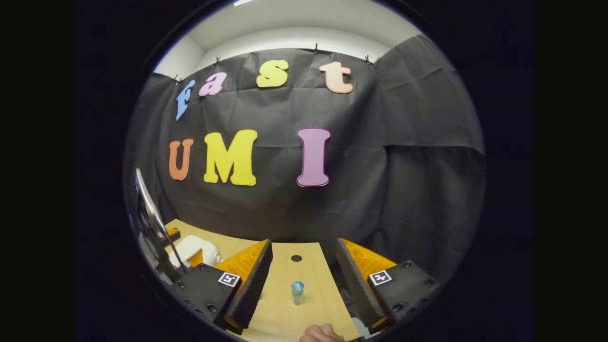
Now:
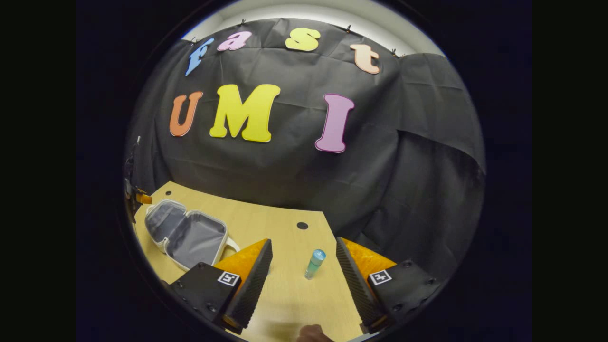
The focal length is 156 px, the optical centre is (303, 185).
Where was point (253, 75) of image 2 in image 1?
[232, 121]
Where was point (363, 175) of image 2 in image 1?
[355, 202]
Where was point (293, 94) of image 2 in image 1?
[270, 135]
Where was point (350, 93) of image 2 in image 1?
[325, 121]
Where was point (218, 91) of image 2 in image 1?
[205, 139]
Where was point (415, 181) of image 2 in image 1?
[411, 198]
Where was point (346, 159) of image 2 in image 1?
[334, 188]
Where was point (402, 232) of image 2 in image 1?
[405, 251]
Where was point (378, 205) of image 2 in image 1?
[378, 228]
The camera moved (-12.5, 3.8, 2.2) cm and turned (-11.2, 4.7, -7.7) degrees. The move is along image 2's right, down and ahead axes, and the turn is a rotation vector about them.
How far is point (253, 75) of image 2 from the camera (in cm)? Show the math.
Match in image 1: (232, 121)
Lens distortion: too large to triangulate
Depth ≈ 55.8 cm
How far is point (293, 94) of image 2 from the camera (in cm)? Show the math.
Match in image 1: (270, 135)
Lens distortion: too large to triangulate
Depth ≈ 61.7 cm
